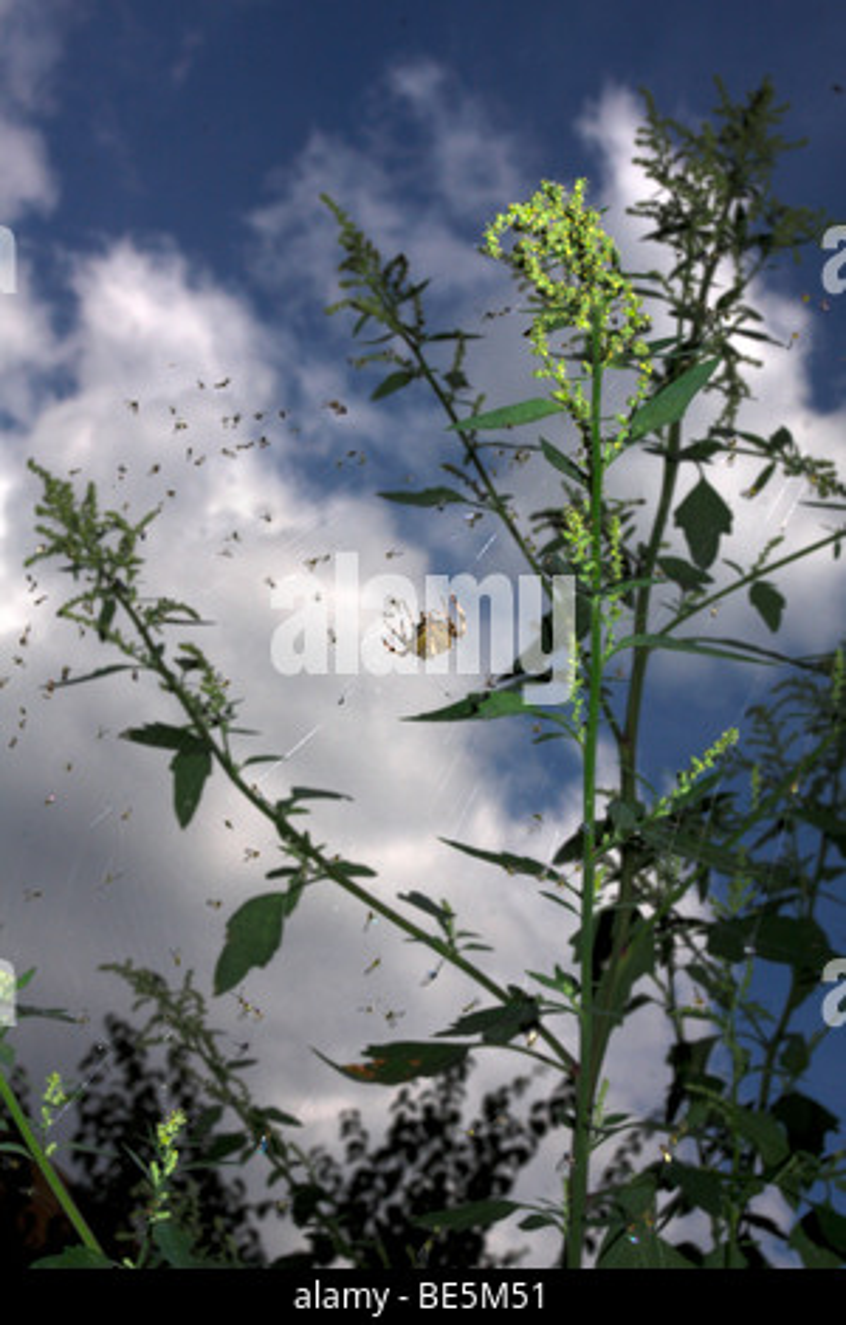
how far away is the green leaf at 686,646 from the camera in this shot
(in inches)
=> That's 27.4 inches.
